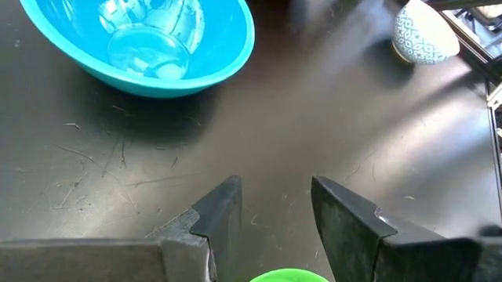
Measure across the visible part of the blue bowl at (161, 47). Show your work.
Real size ≈ 12.7 cm
Edges: (60, 48), (252, 48)
Size in the image = 252 - 60 = 192 px
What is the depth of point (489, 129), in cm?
50.8
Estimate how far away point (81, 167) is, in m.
0.177
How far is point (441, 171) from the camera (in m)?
0.380
